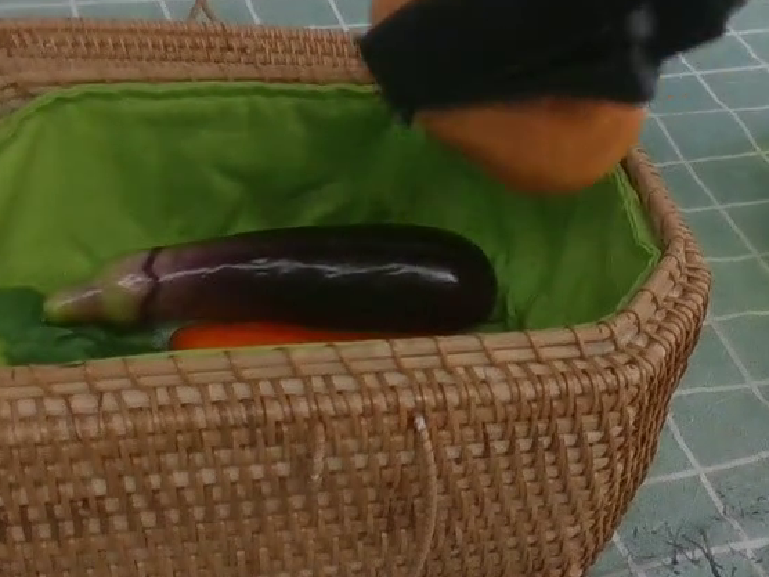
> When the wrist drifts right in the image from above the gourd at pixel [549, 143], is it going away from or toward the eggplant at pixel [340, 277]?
away from
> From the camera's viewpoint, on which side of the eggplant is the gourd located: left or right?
right
